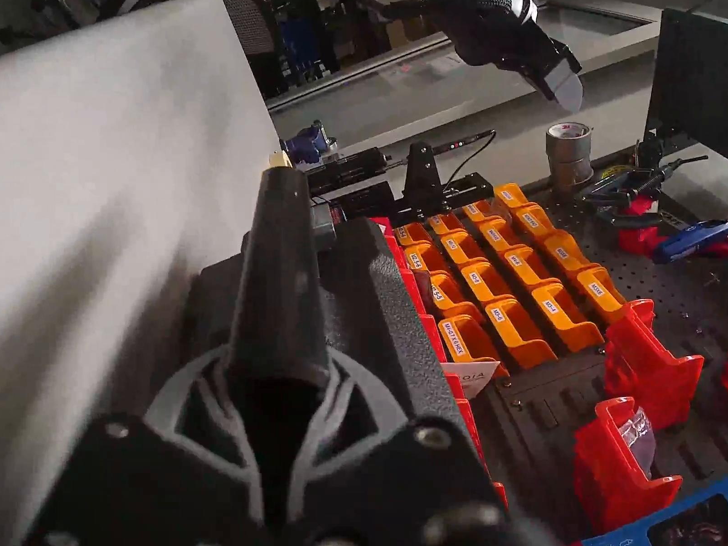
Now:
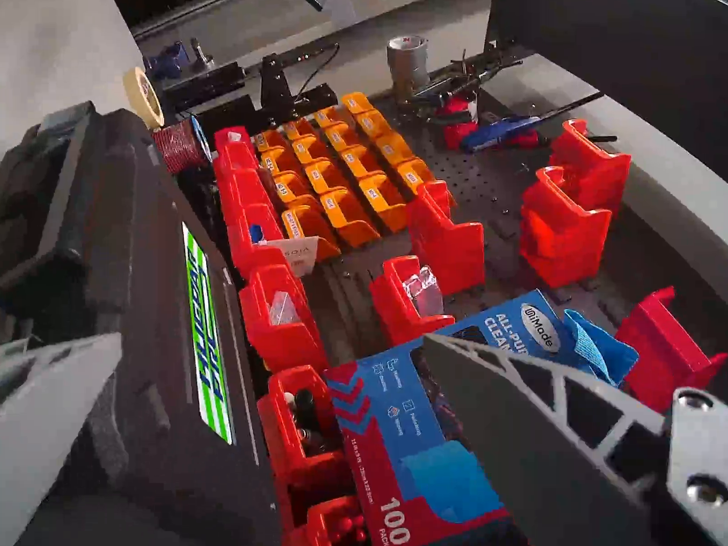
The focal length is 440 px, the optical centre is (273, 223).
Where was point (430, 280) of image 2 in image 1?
[644, 424]
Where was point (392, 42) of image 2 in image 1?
[552, 130]
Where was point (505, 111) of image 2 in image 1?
[682, 210]
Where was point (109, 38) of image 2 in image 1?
[256, 118]
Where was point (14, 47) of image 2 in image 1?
[190, 129]
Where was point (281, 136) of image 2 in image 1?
[424, 229]
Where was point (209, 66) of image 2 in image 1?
[335, 149]
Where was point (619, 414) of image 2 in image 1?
on the gripper
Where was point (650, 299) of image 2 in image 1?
out of view
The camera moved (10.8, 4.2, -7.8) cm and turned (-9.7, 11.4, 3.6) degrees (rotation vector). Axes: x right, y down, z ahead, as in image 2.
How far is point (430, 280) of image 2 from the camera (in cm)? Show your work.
In image 1: (644, 424)
Lens distortion: too large to triangulate
Depth by eye ≈ 57.4 cm
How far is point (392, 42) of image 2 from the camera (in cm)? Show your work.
In image 1: (552, 130)
Lens distortion: too large to triangulate
Depth by eye ≈ 99.9 cm
